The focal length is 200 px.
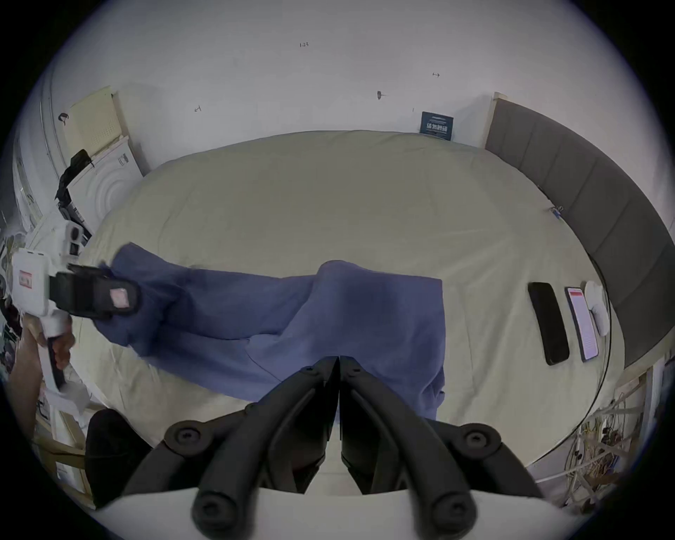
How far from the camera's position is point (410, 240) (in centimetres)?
31.1

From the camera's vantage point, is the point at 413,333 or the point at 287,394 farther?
the point at 413,333

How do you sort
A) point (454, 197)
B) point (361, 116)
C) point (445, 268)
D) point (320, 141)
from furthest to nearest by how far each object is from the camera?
1. point (361, 116)
2. point (320, 141)
3. point (454, 197)
4. point (445, 268)

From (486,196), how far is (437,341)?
1.436ft

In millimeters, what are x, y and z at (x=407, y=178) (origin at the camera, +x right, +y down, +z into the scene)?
(172, -227, 439)

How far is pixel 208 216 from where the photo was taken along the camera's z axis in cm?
38.4

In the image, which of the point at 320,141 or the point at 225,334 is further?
the point at 320,141

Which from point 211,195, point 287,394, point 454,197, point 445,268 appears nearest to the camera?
point 287,394

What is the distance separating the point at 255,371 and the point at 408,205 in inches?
14.73

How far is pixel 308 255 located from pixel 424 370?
0.220 metres

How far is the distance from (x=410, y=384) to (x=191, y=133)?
145.3 centimetres

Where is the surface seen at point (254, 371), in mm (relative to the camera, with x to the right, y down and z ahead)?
(-85, 104, 177)

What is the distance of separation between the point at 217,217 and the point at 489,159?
3.159 ft

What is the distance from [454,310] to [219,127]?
4.256 feet

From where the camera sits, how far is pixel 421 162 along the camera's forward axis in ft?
1.650

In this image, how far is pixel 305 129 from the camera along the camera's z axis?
0.841 metres

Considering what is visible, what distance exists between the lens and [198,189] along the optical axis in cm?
48.6

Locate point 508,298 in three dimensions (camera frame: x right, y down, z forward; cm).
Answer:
(26.8, 4.4, 23.6)

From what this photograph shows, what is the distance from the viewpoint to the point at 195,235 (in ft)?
1.134

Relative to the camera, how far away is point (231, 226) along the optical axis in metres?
0.354

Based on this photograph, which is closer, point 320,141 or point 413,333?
point 413,333

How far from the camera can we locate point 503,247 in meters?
0.293

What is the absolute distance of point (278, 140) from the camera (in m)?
0.732
